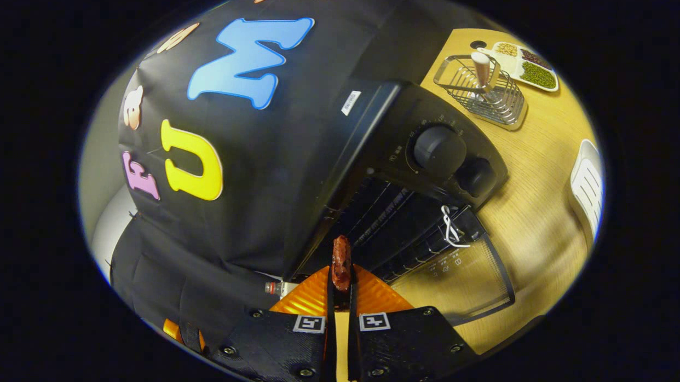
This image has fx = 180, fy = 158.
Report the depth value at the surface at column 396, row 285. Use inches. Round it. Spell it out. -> ten inches
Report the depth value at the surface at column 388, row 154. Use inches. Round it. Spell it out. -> four inches
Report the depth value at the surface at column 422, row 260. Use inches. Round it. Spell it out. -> seven inches
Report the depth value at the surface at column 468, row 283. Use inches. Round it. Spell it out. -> five inches
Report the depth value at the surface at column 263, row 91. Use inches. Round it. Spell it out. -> fourteen inches
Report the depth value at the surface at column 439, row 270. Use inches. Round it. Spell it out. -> seven inches
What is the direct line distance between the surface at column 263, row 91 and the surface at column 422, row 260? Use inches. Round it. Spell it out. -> twenty inches
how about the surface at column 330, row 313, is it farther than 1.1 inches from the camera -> yes
